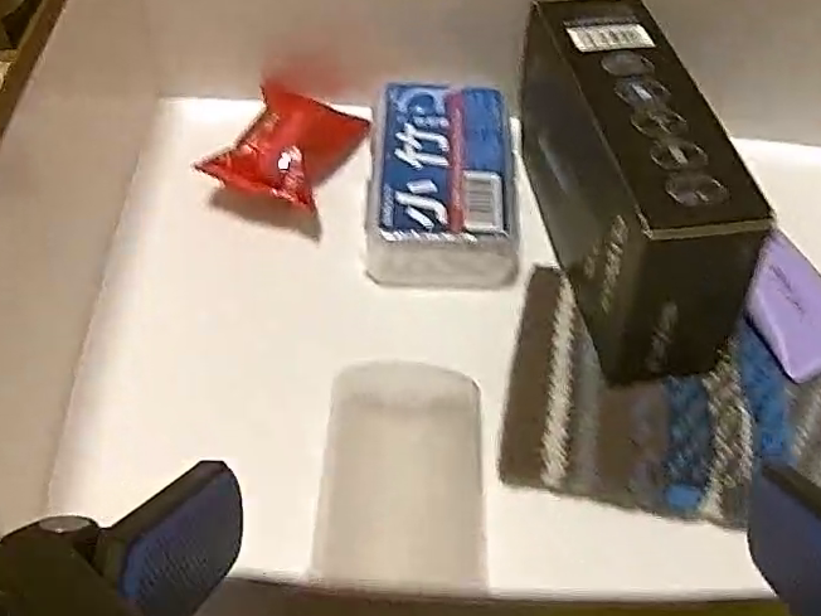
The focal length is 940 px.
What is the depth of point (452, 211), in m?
0.35
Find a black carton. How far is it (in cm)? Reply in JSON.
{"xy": [640, 176], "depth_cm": 28.6}
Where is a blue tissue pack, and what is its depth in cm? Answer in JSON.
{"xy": [443, 197], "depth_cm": 35.3}
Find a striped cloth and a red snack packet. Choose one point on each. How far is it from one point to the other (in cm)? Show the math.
Striped cloth: pixel (683, 432), depth ~ 31.3 cm
Red snack packet: pixel (276, 161), depth ~ 36.1 cm
Difference across the image ~ 17.9 cm
Depth difference = 36.1 - 31.3 = 4.8 cm
Distance = sqrt(difference across the image**2 + depth difference**2) = sqrt(17.9**2 + 4.8**2) = 18.5 cm
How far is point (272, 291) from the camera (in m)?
0.36
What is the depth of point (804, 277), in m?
0.35
